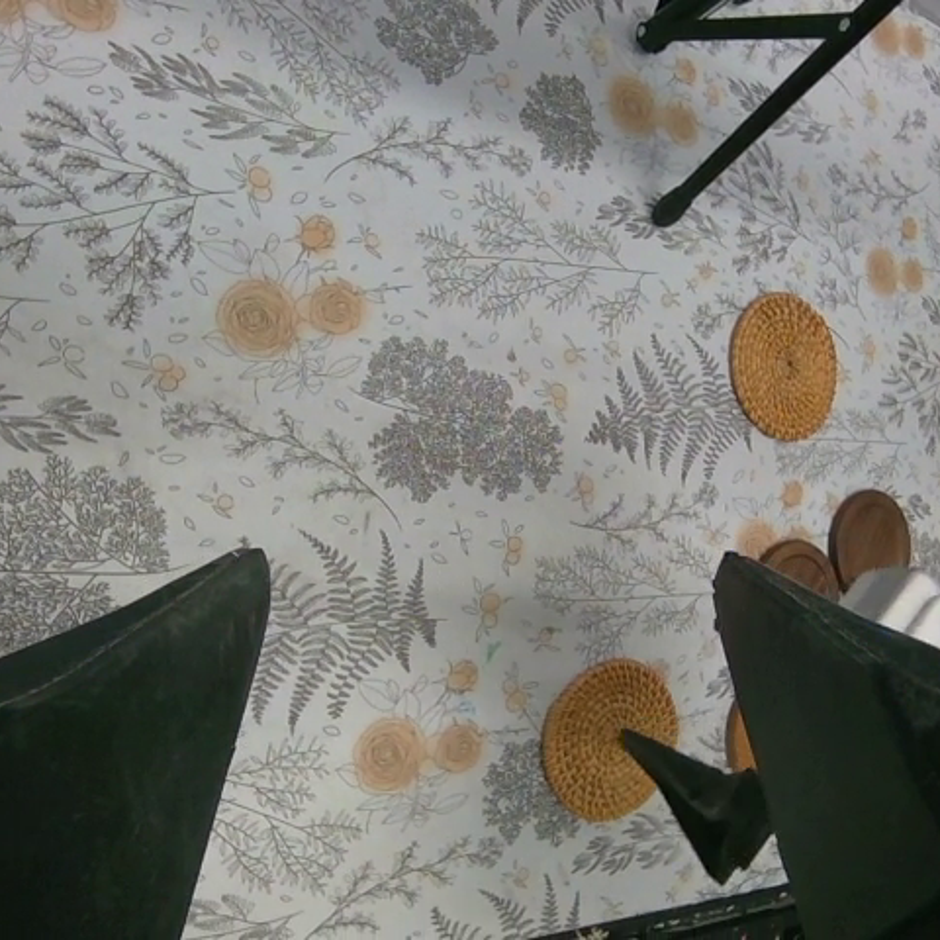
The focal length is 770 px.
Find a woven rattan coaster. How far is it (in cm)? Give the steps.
Pixel: (613, 696)
Edges: (573, 811), (641, 663)
Size in pixels = √((641 - 573)² + (811 - 663)²) = 163 px
Actual size ≈ 9.8 cm
Distance = focal length · actual size / size in pixels = 770 · 9.8 / 163 = 46.3 cm
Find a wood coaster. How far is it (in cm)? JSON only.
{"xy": [870, 537], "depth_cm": 59.1}
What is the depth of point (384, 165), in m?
0.417
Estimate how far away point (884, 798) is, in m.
0.085
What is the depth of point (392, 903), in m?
0.409
